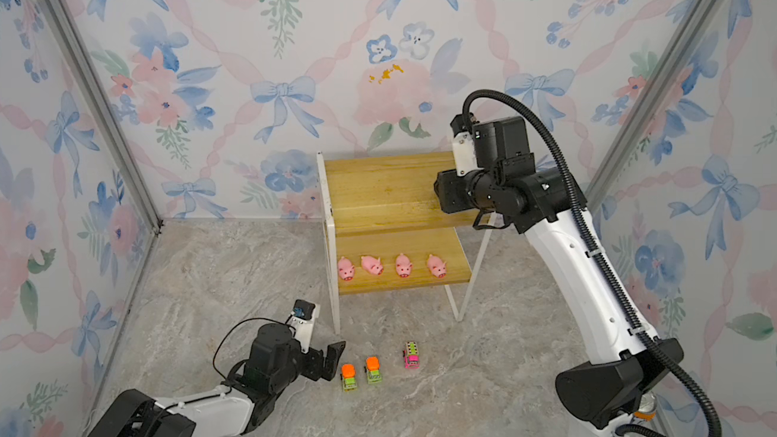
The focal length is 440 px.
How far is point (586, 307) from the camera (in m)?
0.511
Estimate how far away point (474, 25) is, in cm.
86.7
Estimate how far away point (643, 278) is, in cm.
100.3
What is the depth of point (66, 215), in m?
0.875
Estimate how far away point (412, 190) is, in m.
0.817
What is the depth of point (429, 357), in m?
0.968
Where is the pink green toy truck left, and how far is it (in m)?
(412, 361), 0.939 m
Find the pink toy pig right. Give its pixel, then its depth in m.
(436, 266), 0.897 m
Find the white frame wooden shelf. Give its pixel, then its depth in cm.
(388, 231), 76.8 cm
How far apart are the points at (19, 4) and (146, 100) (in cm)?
26.7
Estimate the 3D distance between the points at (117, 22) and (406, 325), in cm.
85.6
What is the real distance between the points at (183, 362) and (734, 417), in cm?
104.9
